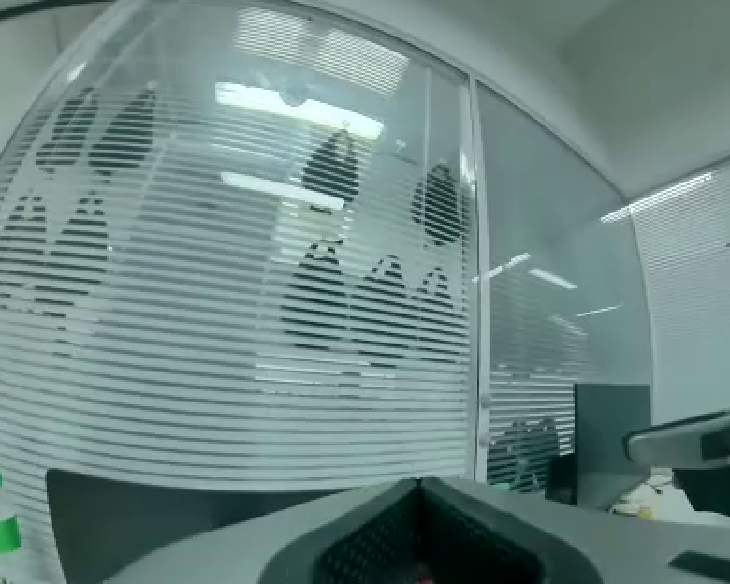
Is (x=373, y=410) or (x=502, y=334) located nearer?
(x=373, y=410)

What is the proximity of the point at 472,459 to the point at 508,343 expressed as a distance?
0.321m

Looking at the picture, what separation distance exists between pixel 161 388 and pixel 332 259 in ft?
1.340

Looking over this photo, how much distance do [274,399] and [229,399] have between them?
8.0 centimetres

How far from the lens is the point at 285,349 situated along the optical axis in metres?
0.528

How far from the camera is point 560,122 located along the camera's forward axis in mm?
1120

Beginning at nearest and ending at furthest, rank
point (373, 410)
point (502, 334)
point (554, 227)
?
point (373, 410), point (502, 334), point (554, 227)

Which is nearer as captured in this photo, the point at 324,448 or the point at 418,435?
the point at 324,448

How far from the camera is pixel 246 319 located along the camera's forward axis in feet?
1.713

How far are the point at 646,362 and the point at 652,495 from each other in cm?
66.2

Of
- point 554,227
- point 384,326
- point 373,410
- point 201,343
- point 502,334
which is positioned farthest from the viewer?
point 554,227

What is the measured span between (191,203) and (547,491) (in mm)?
1098

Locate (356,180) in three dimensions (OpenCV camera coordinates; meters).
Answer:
(-0.024, -0.272, 0.687)

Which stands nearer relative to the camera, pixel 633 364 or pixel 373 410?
pixel 373 410

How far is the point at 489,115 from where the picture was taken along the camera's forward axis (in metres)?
0.918

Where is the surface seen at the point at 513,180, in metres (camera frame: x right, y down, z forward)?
(0.485, -0.395, 0.861)

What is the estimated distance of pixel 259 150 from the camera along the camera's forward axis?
622mm

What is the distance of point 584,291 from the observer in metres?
0.863

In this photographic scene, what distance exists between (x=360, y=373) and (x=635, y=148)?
6.363 feet

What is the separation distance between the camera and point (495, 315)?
2.263 ft

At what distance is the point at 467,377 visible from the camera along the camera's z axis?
624mm

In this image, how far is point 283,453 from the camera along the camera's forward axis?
459mm

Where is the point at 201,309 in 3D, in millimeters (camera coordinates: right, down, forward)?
(-302, 25, 499)
